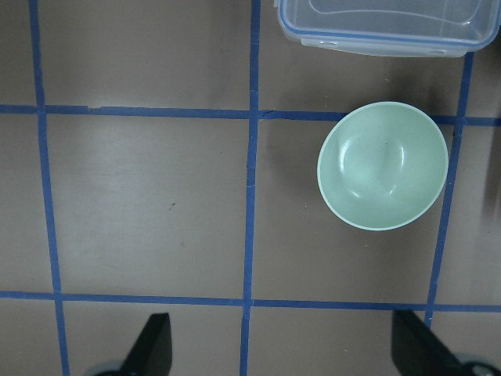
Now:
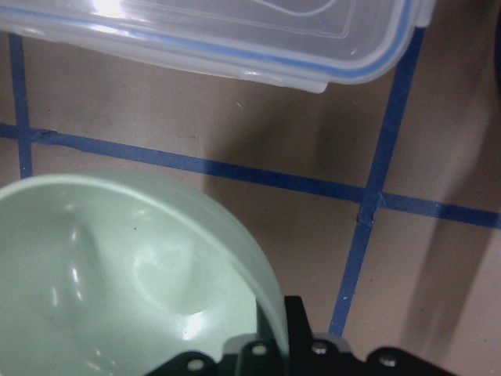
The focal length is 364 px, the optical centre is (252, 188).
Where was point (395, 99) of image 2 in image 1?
[466, 66]
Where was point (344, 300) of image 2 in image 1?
[450, 185]
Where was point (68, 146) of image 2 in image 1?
[283, 118]
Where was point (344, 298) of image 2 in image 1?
[450, 183]
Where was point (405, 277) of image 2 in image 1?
[481, 164]
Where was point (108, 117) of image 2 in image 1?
[309, 96]
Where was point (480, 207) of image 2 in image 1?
out of view
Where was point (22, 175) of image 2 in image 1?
[249, 142]
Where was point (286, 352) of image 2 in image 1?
on the gripper
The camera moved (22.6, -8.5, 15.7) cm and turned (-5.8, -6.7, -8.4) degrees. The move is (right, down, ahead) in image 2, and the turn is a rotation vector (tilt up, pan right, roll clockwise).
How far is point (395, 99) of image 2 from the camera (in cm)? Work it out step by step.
Same point in image 1: (466, 66)
Lens distortion: small
Without the rotation = (466, 66) rotated by (5.8, 6.7, 8.4) degrees = (559, 52)
Disparity in x = 559 - 395 = 164 px
Pixels from centre = 559 - 252 = 307 px
Depth = (focal length × move right - pixels from centre × move ahead) / disparity = (364 × 22.6 - 307 × 15.7) / 164 = (8226.4 - 4819.9) / 164 = 3406.5 / 164 = 20.8 cm
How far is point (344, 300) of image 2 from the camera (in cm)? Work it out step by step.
Same point in image 1: (450, 185)
Lens distortion: small
Without the rotation = (450, 185) rotated by (5.8, 6.7, 8.4) degrees = (510, 181)
Disparity in x = 510 - 344 = 166 px
Pixels from centre = 510 - 252 = 258 px
Depth = (focal length × move right - pixels from centre × move ahead) / disparity = (364 × 22.6 - 258 × 15.7) / 166 = (8226.4 - 4050.6) / 166 = 4175.8 / 166 = 25.2 cm
